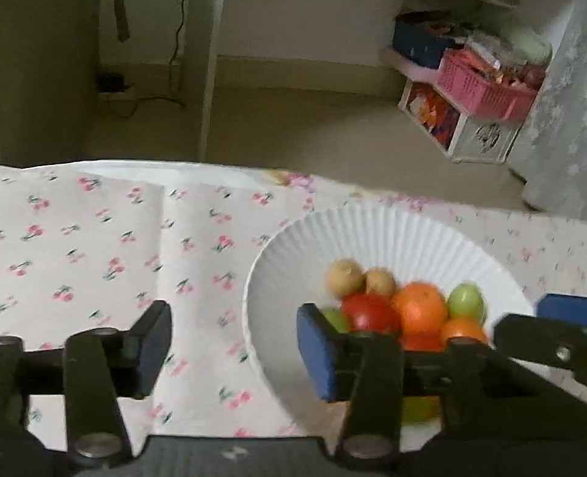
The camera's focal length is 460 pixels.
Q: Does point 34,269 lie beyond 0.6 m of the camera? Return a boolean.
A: false
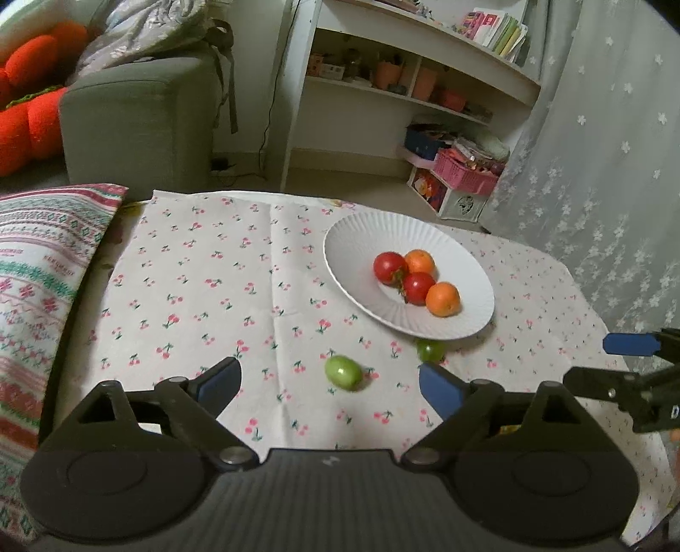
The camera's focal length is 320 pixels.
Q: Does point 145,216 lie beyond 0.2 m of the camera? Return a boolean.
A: true
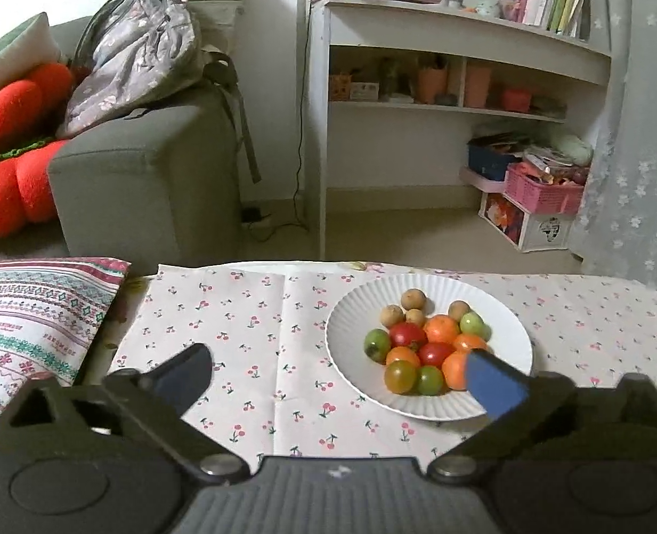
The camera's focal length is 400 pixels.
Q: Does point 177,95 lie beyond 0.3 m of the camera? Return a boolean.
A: true
